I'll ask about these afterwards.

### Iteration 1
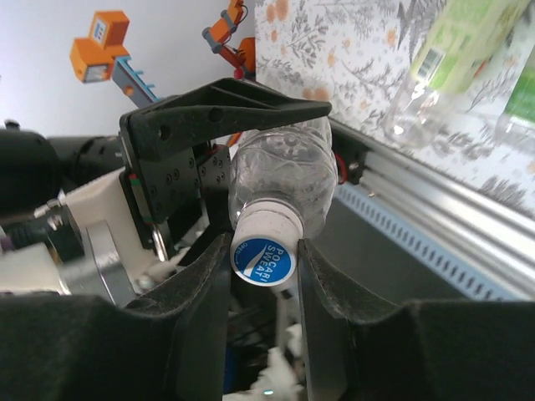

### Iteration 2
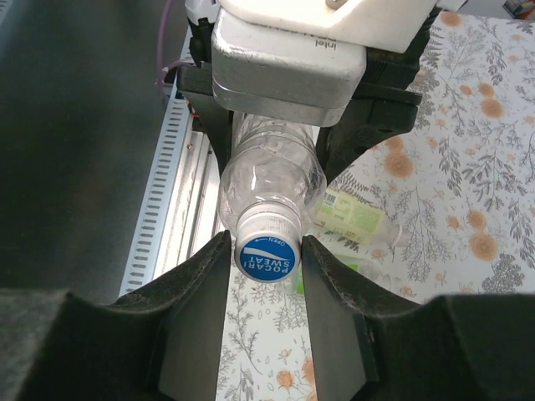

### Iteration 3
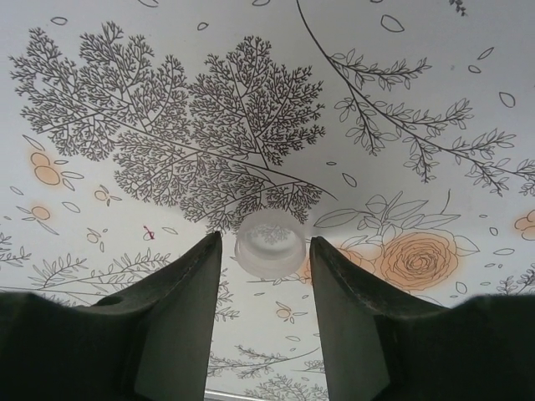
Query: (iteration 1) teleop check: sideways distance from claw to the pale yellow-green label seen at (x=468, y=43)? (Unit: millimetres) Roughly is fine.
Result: 167 mm to the right
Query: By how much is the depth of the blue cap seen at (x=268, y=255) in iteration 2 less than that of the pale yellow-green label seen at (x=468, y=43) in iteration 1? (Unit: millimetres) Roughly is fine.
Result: 130 mm
